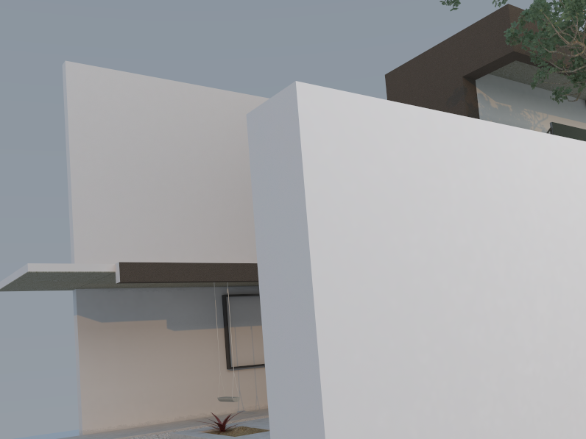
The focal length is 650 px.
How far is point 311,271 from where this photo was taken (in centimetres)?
305

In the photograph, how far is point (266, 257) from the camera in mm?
3385

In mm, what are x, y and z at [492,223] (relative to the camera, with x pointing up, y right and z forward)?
(-25, 1195, 3858)

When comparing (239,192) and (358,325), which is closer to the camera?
(358,325)

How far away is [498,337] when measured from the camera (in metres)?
3.69

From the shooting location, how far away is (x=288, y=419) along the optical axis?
3155mm

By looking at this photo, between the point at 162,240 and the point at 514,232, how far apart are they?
778cm

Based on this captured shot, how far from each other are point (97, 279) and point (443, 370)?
6678 millimetres

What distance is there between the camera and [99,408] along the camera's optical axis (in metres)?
9.73

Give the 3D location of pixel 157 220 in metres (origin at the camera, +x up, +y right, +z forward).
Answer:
(-0.03, -2.25, 10.91)

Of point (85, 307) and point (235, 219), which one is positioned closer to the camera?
point (85, 307)

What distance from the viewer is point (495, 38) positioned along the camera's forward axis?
393 inches

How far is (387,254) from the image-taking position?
10.9 feet

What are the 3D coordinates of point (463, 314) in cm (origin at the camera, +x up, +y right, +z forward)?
(-53, 95, 357)

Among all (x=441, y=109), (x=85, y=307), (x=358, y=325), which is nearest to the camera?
(x=358, y=325)

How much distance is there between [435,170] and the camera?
367 centimetres

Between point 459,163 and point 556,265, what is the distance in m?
1.02

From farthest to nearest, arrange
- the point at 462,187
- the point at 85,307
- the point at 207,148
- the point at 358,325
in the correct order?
the point at 207,148 → the point at 85,307 → the point at 462,187 → the point at 358,325

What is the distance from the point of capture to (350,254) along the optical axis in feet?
10.5

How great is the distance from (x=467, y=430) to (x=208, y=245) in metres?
8.32

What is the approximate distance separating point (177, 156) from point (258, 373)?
4.03 metres

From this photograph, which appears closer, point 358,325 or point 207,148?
point 358,325

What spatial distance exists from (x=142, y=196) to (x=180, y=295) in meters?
1.75
